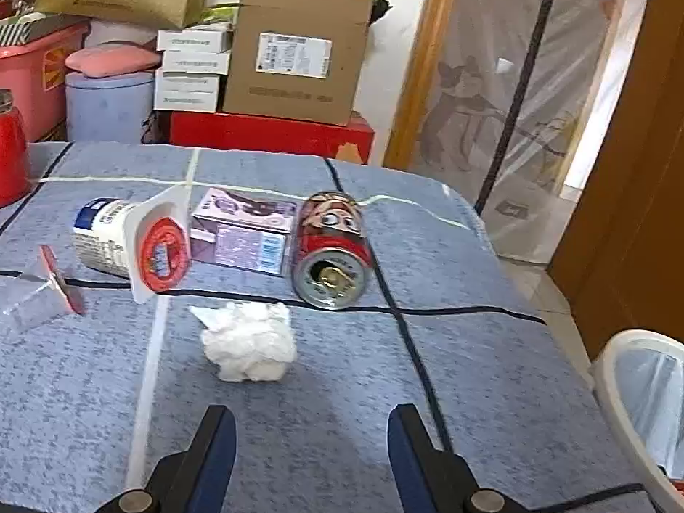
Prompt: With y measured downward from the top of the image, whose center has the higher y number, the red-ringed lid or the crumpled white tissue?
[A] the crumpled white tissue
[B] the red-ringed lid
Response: A

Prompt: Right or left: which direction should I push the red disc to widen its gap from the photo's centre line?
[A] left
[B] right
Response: A

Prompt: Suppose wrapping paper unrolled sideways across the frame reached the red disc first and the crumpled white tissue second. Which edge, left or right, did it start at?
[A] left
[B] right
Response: A

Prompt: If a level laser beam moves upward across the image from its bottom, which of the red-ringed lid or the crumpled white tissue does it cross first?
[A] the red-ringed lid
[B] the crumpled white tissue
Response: B

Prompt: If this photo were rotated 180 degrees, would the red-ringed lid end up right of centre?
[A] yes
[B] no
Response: A

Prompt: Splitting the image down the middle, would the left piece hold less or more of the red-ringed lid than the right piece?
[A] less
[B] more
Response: B

